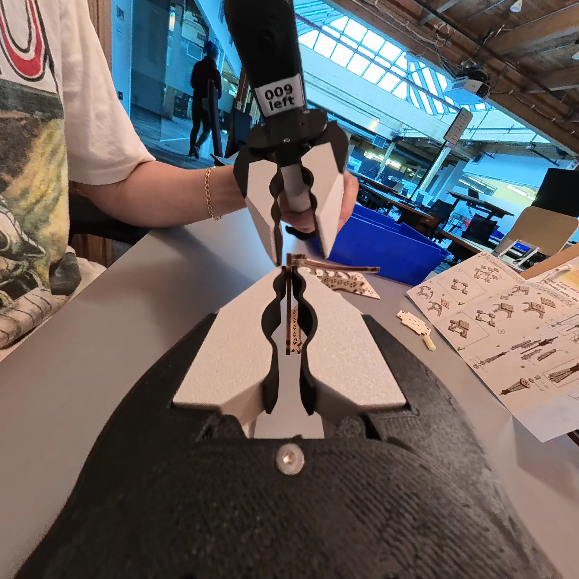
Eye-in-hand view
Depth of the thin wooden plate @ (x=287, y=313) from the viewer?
0.154 m
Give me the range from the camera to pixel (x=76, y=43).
0.228 m
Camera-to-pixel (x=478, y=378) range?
0.348 m
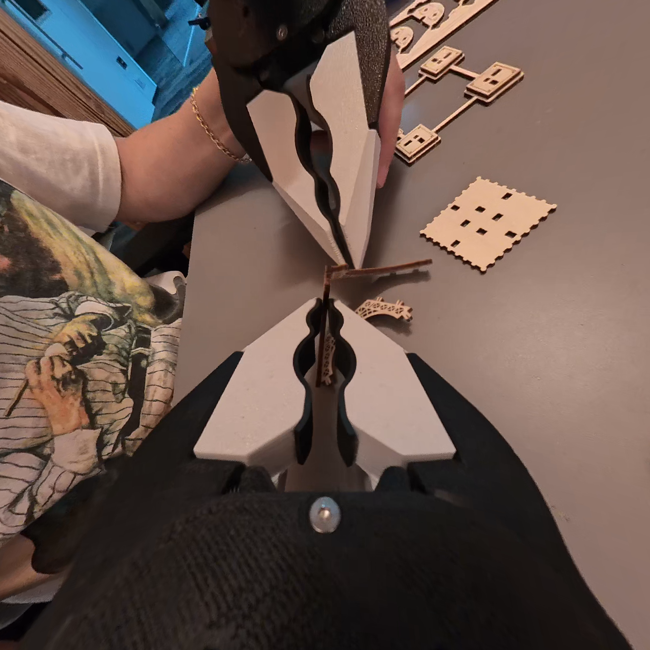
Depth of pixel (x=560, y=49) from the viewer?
0.170 m
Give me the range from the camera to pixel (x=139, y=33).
3.760 m
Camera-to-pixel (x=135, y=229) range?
0.715 m
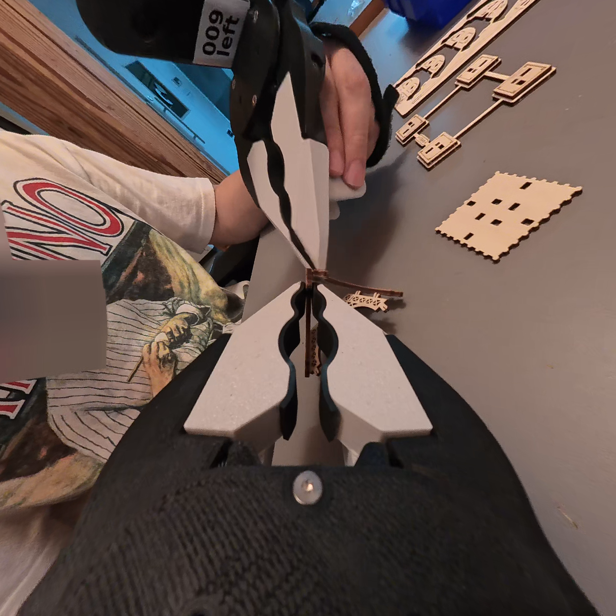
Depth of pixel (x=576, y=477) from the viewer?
0.083 m
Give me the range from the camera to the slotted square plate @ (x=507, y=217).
0.138 m
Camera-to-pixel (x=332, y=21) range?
0.758 m
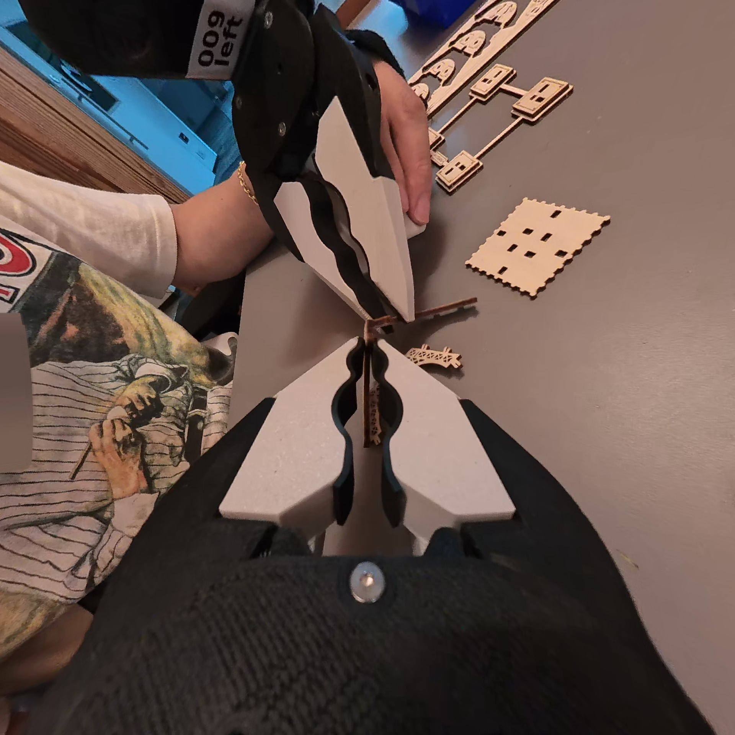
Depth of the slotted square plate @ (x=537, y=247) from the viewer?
0.152 m
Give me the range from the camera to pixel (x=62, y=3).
0.098 m
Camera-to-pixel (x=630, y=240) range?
0.130 m
